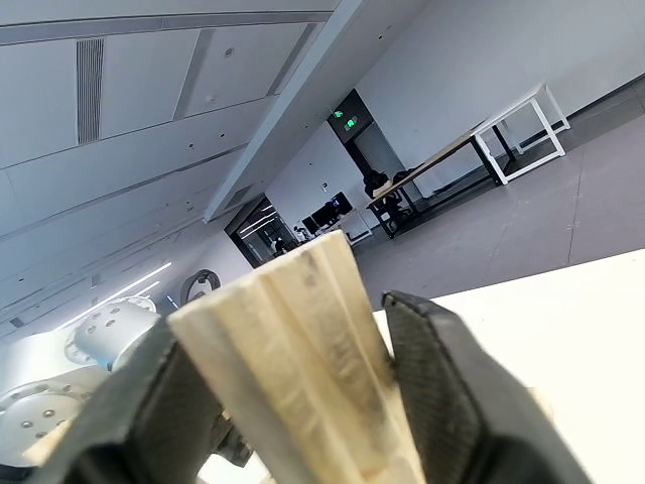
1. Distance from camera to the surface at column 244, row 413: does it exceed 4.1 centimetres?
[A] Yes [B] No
[A] Yes
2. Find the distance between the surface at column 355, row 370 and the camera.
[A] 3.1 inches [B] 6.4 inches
[A] 3.1 inches
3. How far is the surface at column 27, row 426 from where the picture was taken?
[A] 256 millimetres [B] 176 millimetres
[B] 176 millimetres
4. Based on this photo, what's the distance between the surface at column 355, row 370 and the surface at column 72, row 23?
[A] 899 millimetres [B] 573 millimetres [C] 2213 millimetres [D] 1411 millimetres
[C] 2213 millimetres
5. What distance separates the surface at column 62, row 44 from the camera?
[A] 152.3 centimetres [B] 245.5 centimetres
[A] 152.3 centimetres
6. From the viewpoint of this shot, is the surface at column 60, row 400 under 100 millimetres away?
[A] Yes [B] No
[B] No
